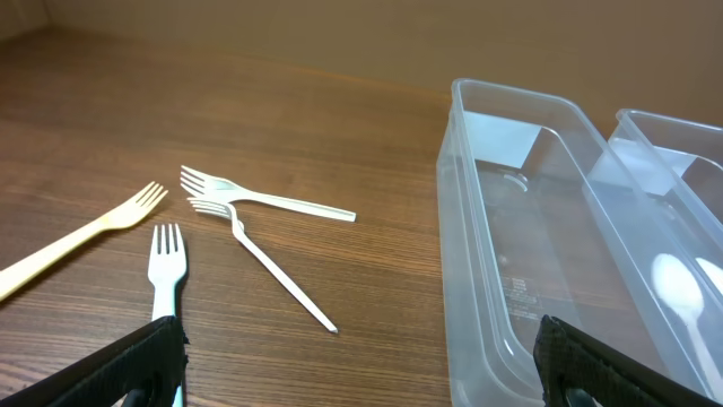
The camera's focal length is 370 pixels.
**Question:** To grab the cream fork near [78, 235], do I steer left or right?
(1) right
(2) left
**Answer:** (2) left

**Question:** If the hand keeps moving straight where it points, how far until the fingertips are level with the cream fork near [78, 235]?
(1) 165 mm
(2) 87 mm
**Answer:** (1) 165 mm

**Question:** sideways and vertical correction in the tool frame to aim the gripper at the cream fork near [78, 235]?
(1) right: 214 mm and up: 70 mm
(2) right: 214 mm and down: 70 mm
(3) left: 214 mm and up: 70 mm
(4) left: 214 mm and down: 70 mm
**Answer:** (4) left: 214 mm and down: 70 mm

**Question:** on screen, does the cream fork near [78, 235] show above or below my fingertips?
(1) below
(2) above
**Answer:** (2) above

